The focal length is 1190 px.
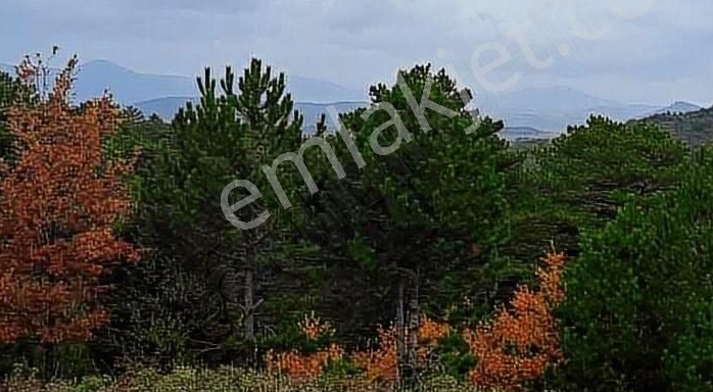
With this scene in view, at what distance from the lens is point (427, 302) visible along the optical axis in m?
23.2

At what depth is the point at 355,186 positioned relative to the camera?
1995cm

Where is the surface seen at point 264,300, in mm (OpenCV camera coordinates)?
(-1562, 1787, 21010)

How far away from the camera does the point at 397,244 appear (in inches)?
797

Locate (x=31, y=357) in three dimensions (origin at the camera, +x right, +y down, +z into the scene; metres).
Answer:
(-4.77, 2.37, 18.51)

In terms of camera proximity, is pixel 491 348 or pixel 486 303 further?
pixel 486 303

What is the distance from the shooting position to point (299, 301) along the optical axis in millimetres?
22876

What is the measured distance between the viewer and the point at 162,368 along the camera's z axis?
17220 millimetres

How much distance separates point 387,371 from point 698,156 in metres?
6.28

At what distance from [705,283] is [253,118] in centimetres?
883

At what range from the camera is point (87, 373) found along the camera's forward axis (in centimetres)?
1767

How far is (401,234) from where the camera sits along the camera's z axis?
65.9 feet

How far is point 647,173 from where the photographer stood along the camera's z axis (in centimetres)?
3101

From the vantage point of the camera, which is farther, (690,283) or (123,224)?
(123,224)

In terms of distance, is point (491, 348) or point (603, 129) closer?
point (491, 348)

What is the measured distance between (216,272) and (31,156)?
3239 millimetres

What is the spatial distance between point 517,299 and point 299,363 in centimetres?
742

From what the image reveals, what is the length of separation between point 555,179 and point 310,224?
42.4 feet

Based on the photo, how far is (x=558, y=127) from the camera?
36.6m

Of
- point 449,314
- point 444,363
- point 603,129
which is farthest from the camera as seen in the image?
point 603,129

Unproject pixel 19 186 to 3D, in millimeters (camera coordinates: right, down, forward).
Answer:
(-4932, -170, 18255)

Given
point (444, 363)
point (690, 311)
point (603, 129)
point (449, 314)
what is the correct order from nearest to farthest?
1. point (690, 311)
2. point (444, 363)
3. point (449, 314)
4. point (603, 129)

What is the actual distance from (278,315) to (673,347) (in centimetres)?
946
